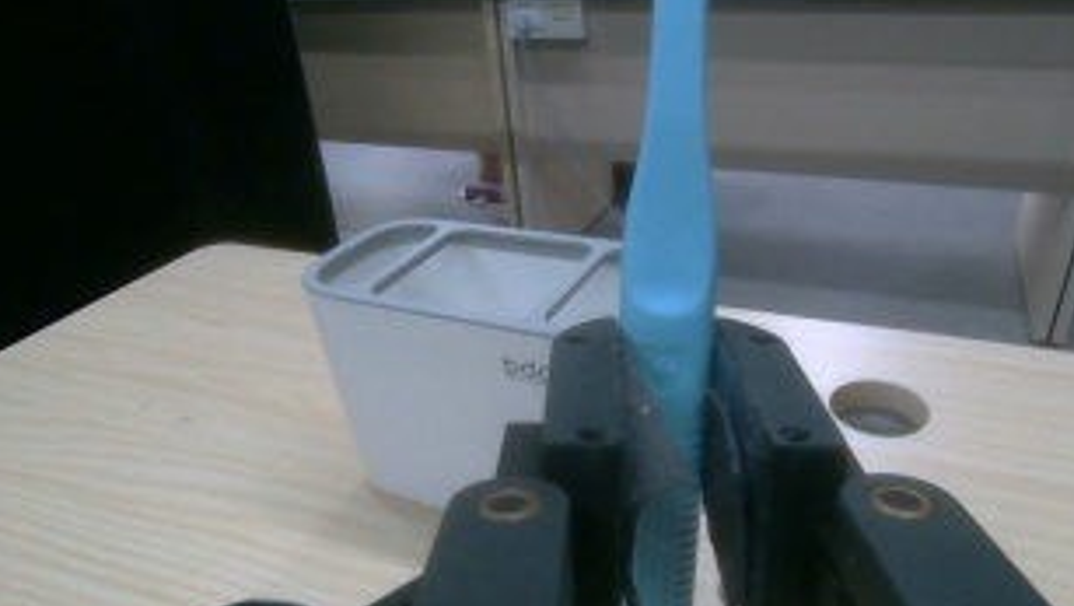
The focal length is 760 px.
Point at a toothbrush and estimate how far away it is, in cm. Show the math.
Position in the image: (669, 257)
Endpoints: (626, 330), (713, 335)
Size in the image = sqrt((713 - 626)^2 + (335 - 330)^2) = 87 px
True size ≈ 1.1 cm
Distance from the camera = focal length * true size / size in the image = 760 * 1.1 / 87 = 9.6 cm
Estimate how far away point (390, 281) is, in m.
0.312
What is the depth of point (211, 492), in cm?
37.1
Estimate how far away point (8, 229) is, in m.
1.179
